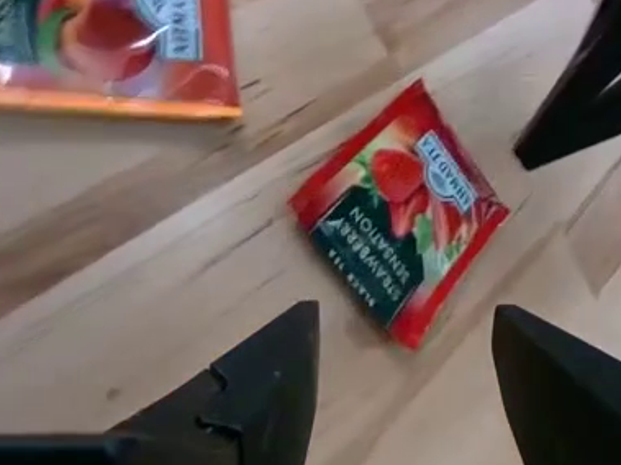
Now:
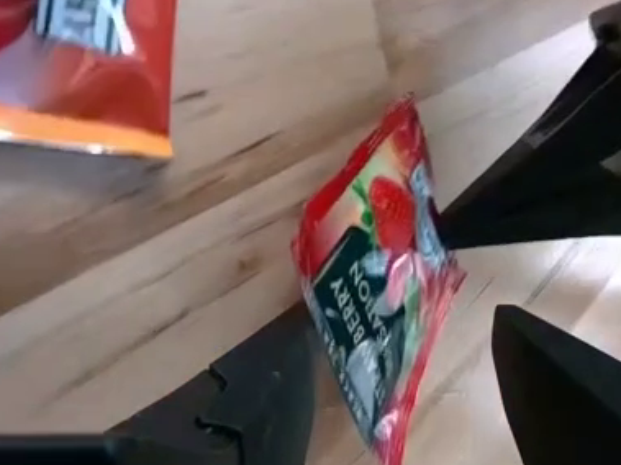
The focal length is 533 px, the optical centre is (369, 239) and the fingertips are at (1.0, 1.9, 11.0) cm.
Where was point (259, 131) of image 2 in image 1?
[300, 101]
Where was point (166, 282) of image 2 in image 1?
[255, 201]
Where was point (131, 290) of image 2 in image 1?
[233, 206]
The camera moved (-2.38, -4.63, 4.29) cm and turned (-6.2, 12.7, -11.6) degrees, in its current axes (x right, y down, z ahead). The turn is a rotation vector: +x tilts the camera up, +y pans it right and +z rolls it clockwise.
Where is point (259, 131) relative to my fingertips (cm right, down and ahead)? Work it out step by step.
In image 1: (300, 101)
Lens distortion: small
Corrected for the turn = (300, 101) rotated by (6.2, -12.7, 11.6) degrees = (209, 4)
Shift in y = 4 - 131 = -127 px
Pixels from centre = 4 - 239 = -235 px
Depth = (focal length * move down - pixels from centre * move ahead) / shift = (533 * (-4.63) - (-235) * 4.29) / (-127) = (-2467.79 - (-1008.15)) / (-127) = -1459.64 / (-127) = 11.5 cm
Right of the camera = (x - centre x) * depth / focal length = (259 - 369) * 11.5 / 533 = -2.4 cm
Down from the camera = (y - centre y) * depth / focal length = (131 - 239) * 11.5 / 533 = -2.3 cm
Offset = (right, down, depth) - fingertips = (-2.4, -2.3, 11.5) - (1.0, 1.9, 11.0) = (-3.4, -4.2, 0.5) cm
Between the fingers? no
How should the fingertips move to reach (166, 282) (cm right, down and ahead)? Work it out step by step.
In image 1: (255, 201)
Lens distortion: small
Corrected for the turn = (255, 201) rotated by (6.2, -12.7, 11.6) degrees = (138, 100)
Shift in y = 100 - 282 = -182 px
Pixels from centre = 100 - 239 = -139 px
Depth = (focal length * move down - pixels from centre * move ahead) / shift = (533 * (-4.63) - (-139) * 4.29) / (-182) = (-2467.79 - (-596.31)) / (-182) = -1871.48 / (-182) = 10.3 cm
Right of the camera = (x - centre x) * depth / focal length = (166 - 369) * 10.3 / 533 = -3.9 cm
Down from the camera = (y - centre y) * depth / focal length = (282 - 239) * 10.3 / 533 = 0.8 cm
Offset = (right, down, depth) - fingertips = (-3.9, 0.8, 10.3) - (1.0, 1.9, 11.0) = (-4.9, -1.1, -0.7) cm
Between the fingers? maybe
